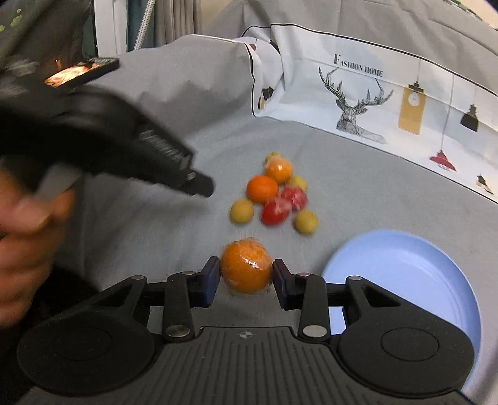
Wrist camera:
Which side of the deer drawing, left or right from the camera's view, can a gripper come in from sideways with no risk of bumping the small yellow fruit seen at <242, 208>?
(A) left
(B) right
(B) right
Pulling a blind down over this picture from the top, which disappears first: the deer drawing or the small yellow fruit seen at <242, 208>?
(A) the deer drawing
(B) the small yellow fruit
(A) the deer drawing
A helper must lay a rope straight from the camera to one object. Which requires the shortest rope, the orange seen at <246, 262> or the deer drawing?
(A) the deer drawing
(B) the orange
(B) the orange
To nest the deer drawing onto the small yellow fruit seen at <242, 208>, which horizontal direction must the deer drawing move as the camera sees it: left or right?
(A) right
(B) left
(B) left
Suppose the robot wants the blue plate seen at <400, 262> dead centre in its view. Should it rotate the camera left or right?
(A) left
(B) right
(B) right
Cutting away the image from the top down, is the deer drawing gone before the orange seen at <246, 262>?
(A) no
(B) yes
(B) yes
